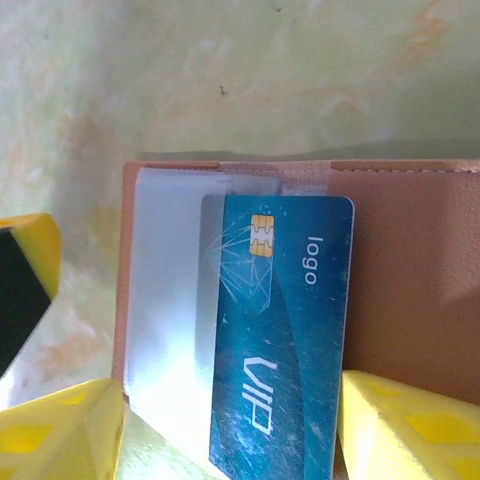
From the fingertips, the distance to the brown card holder at (419, 280) comes to 0.051 meters.
